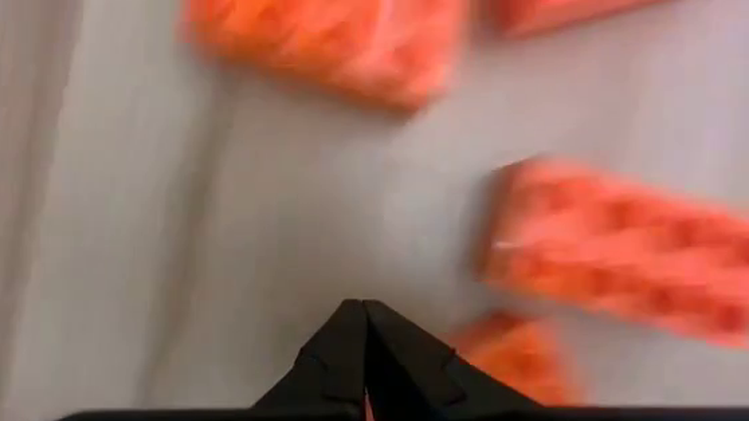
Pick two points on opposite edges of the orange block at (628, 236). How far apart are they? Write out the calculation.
Actual size ≈ 3.0 cm
Edge pixels: (609, 312), (642, 186)
Apparent size = √((642 - 609)² + (312 - 186)²) = 130 px
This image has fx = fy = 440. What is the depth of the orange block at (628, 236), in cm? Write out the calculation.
Depth = focal length × actual size / apparent size = 440 × 3.0 / 130 = 10.2 cm
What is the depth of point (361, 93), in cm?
10.8
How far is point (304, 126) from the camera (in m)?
0.12
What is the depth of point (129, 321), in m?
0.12
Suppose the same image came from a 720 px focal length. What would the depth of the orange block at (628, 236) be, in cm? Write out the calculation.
Depth = focal length × actual size / apparent size = 720 × 3.0 / 130 = 16.6 cm
